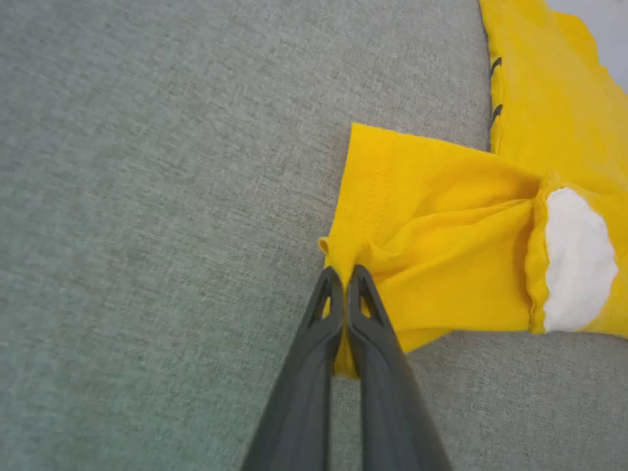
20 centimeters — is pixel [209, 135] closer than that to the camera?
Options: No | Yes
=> Yes
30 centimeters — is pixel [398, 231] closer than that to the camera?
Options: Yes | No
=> Yes
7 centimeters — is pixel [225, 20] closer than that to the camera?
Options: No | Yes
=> No
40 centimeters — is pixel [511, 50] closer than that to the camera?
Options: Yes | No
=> Yes
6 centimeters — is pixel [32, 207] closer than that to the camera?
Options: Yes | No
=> No
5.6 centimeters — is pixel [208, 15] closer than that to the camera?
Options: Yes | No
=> No
